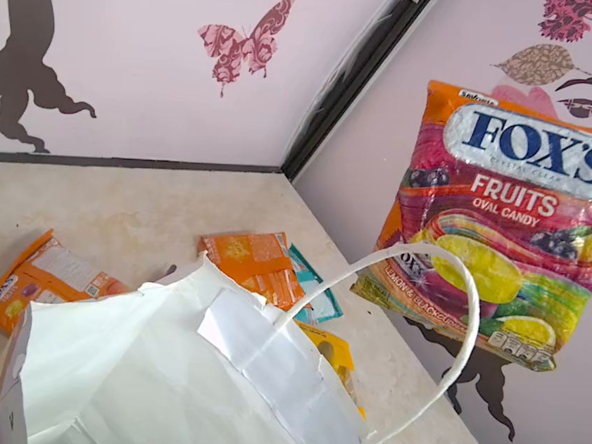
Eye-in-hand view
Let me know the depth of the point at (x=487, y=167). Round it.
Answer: 0.29 m
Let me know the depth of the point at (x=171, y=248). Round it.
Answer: 0.65 m
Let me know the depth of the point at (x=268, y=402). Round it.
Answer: 0.26 m
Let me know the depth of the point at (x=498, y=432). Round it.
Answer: 0.86 m
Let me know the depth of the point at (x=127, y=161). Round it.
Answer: 0.76 m
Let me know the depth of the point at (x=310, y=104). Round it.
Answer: 0.99 m
